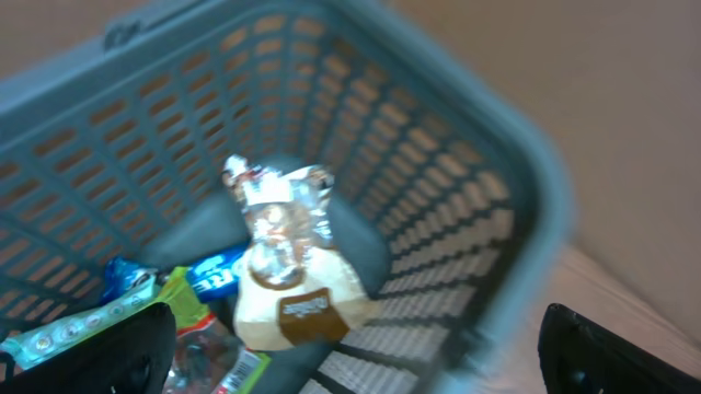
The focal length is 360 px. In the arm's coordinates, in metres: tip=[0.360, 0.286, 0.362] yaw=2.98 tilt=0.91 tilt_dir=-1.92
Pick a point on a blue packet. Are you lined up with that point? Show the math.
Blue packet: at (213, 273)
Spot straight below the gripper: (277, 349)
Error right in the picture ~ -0.076 m
Error up in the picture ~ 0.074 m
Picture right, in the arm's axes = (cos(yaw), sin(yaw)) = (cos(2.98), sin(2.98)) = (-0.987, 0.161)
Picture up, in the arm's axes = (-sin(yaw), cos(yaw)) = (-0.161, -0.987)
Move = error right * picture right + error up * picture up = -0.076 * (-0.987, 0.161) + 0.074 * (-0.161, -0.987) = (0.063, -0.085) m
New position = tip + move = (0.360, 0.286) + (0.063, -0.085) = (0.423, 0.201) m
Length of the move = sqrt(0.063**2 + (-0.085)**2) = 0.106 m
Lined up (within 0.02 m)? 0.106 >= 0.02, so no
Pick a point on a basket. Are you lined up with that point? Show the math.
Basket: at (292, 83)
Spot straight below the gripper: (277, 349)
Error right in the picture ~ -0.016 m (measured parallel to the ground, though from here the point appears right of the landing spot)
Error up in the picture ~ 0.247 m
Picture right, in the arm's axes = (cos(yaw), sin(yaw)) = (cos(2.98), sin(2.98)) = (-0.987, 0.161)
Picture up, in the arm's axes = (-sin(yaw), cos(yaw)) = (-0.161, -0.987)
Move = error right * picture right + error up * picture up = -0.016 * (-0.987, 0.161) + 0.247 * (-0.161, -0.987) = (-0.024, -0.246) m
New position = tip + move = (0.360, 0.286) + (-0.024, -0.246) = (0.336, 0.040) m
Length of the move = sqrt((-0.024)**2 + (-0.246)**2) = 0.247 m
Lined up (within 0.02 m)? 0.247 >= 0.02, so no
